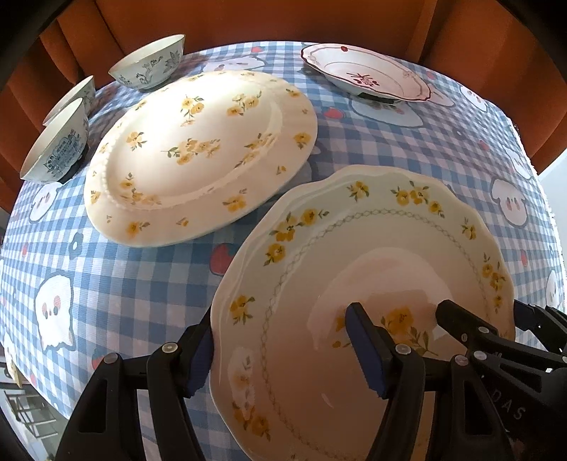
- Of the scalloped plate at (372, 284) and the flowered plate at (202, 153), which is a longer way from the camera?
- I think the flowered plate.
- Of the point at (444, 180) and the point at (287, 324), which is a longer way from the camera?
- I think the point at (444, 180).
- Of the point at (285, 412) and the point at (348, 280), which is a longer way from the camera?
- I think the point at (348, 280).
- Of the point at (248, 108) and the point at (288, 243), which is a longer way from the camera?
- I think the point at (248, 108).
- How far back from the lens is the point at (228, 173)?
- 144 mm from the camera.
